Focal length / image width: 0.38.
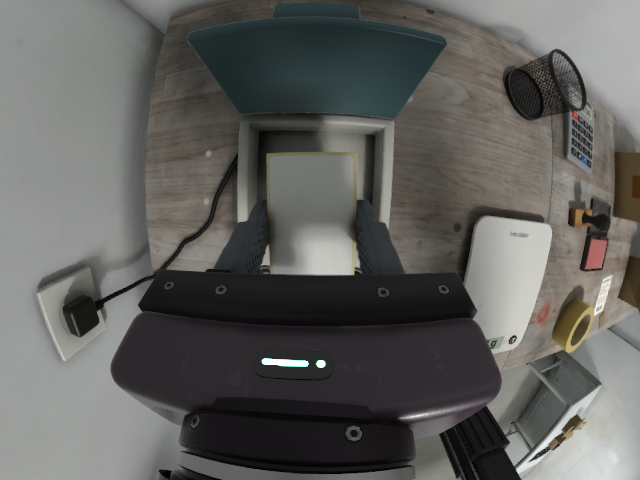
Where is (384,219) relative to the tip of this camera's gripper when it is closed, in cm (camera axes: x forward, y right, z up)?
(3.9, 6.0, -0.1)

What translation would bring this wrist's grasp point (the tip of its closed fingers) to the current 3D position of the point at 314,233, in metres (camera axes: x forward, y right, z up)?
(-0.014, 0.002, -0.015)

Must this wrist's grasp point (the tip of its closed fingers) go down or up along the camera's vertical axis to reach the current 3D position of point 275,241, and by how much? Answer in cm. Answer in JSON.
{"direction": "down", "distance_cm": 1.9}

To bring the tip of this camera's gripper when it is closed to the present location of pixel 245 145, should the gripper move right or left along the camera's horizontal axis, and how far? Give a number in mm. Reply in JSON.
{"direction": "left", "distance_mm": 58}

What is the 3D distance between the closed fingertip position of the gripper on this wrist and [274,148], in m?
0.097

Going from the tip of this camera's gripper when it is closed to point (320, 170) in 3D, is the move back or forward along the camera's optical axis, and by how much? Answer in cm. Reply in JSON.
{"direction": "back", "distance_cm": 2.3}

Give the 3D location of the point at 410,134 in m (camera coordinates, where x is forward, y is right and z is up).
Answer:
(0.250, 0.104, 0.121)

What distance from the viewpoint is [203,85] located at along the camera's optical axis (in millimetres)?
236

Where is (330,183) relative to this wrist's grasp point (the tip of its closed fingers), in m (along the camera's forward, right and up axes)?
(-0.021, 0.011, 0.015)

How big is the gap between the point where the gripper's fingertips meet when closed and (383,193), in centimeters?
7.0

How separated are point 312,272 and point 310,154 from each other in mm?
73

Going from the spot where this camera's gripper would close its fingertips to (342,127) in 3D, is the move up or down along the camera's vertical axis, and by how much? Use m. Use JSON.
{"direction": "up", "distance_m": 0.079}

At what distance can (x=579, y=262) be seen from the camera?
285mm

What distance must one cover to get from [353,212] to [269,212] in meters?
0.051

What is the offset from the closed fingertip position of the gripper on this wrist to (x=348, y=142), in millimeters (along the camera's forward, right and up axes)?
(55, 32, 74)

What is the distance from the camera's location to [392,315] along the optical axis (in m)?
0.064

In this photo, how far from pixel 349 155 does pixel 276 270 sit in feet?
0.277

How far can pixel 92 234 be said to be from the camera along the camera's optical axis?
0.678 ft

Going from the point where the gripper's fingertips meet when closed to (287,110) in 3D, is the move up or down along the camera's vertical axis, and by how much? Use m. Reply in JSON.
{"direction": "up", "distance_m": 0.085}

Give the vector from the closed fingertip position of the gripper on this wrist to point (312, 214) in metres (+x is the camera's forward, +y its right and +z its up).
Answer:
(-0.017, 0.000, -0.003)
